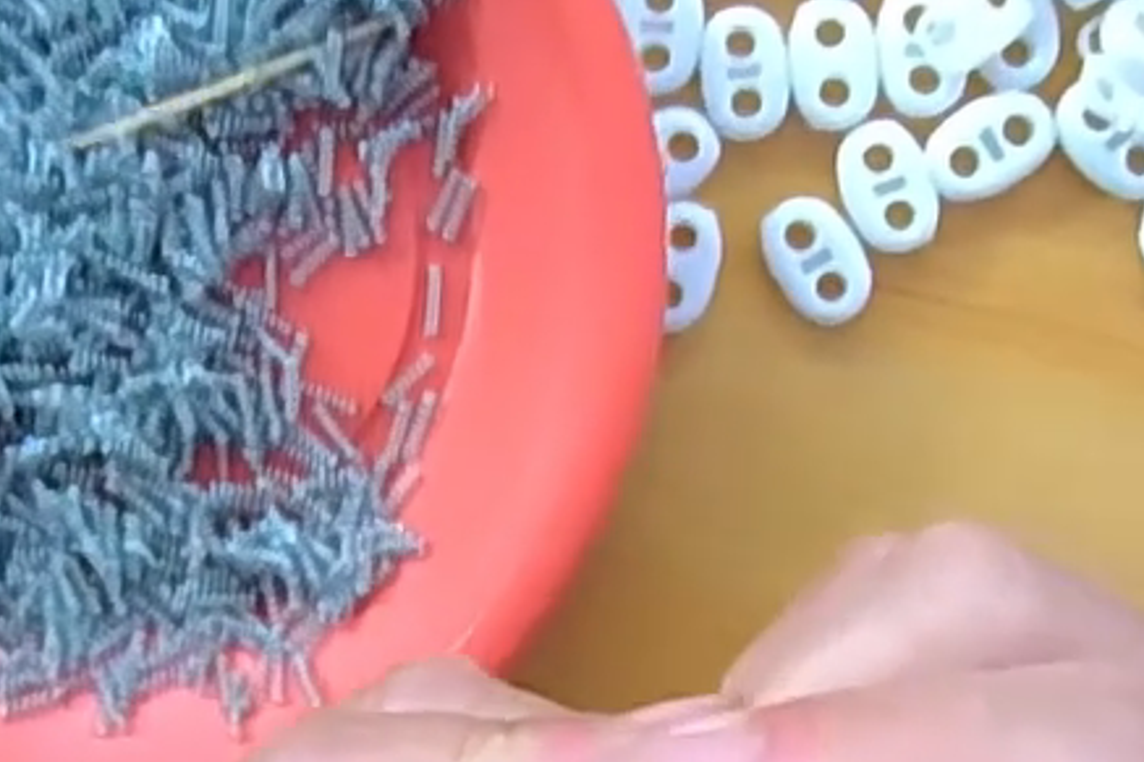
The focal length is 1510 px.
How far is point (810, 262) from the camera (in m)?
0.256
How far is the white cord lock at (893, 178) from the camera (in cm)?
25.5
